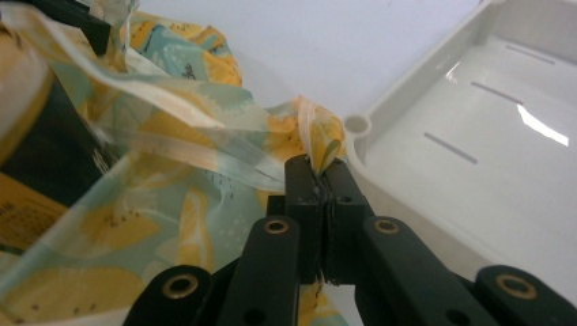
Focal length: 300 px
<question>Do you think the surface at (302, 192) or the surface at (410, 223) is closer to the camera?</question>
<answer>The surface at (302, 192)</answer>
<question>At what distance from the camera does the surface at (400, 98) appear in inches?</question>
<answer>7.3 inches</answer>
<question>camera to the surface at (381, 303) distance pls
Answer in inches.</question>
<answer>2.4 inches</answer>
